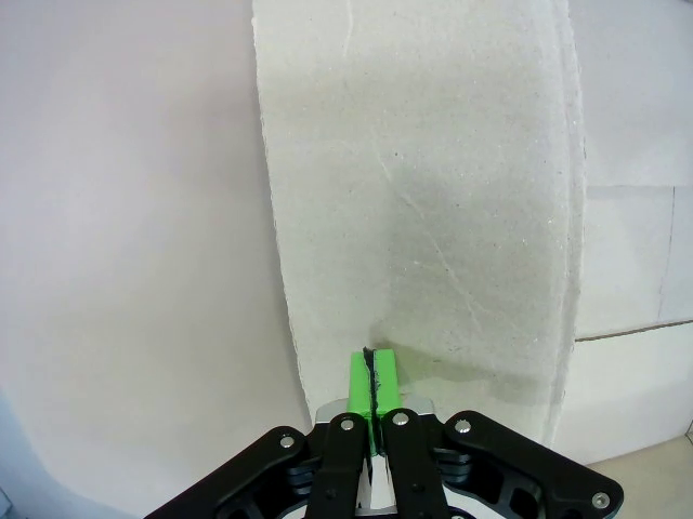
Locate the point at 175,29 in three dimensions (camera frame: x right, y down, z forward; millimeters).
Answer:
(-94, -132, 178)

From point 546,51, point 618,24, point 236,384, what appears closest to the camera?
point 546,51

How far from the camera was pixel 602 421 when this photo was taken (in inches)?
8.97

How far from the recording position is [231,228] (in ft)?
0.692

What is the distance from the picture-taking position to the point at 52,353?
0.848 feet

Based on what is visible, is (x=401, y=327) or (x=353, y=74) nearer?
(x=353, y=74)

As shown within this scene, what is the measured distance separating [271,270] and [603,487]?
0.616 feet

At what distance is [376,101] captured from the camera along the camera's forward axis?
0.440 ft

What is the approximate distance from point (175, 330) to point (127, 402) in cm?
9.4

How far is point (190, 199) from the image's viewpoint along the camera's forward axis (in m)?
0.208

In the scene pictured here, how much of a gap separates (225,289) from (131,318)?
79 millimetres

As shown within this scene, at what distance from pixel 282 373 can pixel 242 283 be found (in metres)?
0.063

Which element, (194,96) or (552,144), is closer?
(552,144)

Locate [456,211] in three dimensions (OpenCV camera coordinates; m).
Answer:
(0.041, -0.019, 0.140)

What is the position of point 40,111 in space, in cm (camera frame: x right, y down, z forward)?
(-21.0, -10.6, 19.8)

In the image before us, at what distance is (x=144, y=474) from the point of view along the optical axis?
29.0 centimetres

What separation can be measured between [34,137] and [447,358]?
296 millimetres

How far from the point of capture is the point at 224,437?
260 mm

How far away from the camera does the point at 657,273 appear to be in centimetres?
19.2

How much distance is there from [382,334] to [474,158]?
0.080m

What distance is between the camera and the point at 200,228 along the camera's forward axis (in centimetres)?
21.3

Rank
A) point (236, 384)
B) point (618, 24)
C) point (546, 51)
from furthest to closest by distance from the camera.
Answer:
1. point (236, 384)
2. point (618, 24)
3. point (546, 51)

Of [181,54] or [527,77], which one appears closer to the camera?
[527,77]
